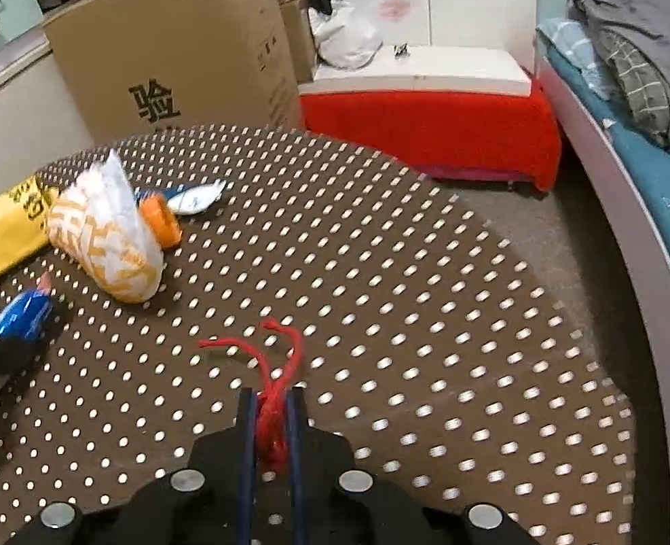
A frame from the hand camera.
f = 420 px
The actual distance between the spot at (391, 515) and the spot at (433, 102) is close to 1174 millimeters.
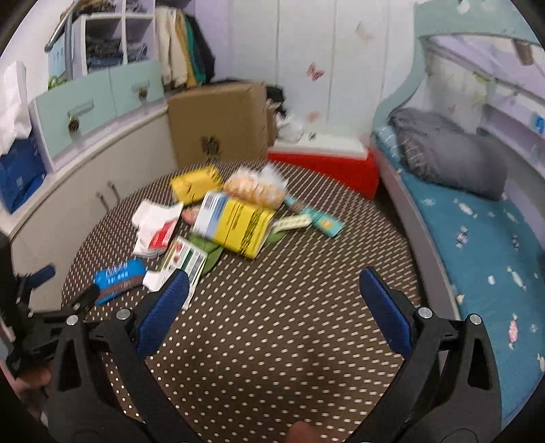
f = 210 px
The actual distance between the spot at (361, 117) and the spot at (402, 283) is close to 1533 millimeters.
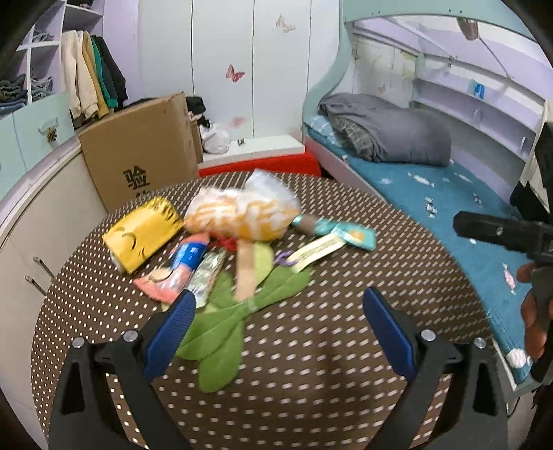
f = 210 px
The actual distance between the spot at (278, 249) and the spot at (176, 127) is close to 693 millimeters.
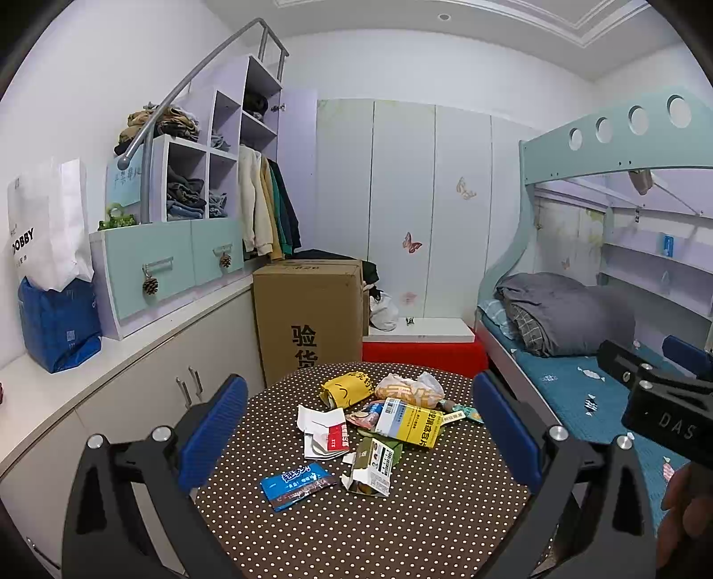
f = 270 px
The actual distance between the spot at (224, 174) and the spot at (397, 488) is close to 1363 millimeters.
